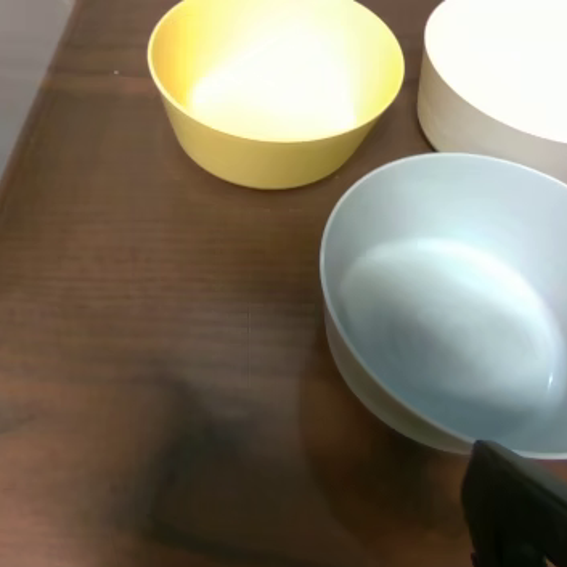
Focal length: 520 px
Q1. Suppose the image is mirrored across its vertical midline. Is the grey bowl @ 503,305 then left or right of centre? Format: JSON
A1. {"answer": "left"}

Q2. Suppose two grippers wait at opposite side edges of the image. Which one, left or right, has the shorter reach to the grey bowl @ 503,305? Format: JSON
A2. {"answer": "right"}

